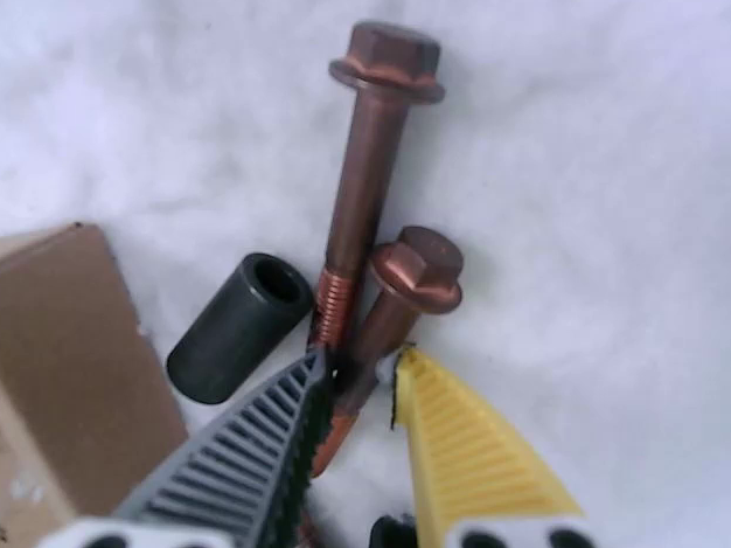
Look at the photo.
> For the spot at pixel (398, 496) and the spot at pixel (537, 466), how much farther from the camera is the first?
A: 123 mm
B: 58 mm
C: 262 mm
B
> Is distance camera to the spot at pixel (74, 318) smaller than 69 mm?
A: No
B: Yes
A
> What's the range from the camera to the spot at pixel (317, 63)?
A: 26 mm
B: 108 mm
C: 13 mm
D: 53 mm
B
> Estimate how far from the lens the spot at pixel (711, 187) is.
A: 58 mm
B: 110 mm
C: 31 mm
B
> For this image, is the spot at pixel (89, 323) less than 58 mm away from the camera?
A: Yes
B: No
B
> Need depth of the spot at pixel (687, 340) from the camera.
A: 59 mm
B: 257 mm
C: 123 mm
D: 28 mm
C
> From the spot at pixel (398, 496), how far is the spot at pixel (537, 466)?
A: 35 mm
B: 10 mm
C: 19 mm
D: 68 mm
D
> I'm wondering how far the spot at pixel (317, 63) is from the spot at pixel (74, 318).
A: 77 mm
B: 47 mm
A
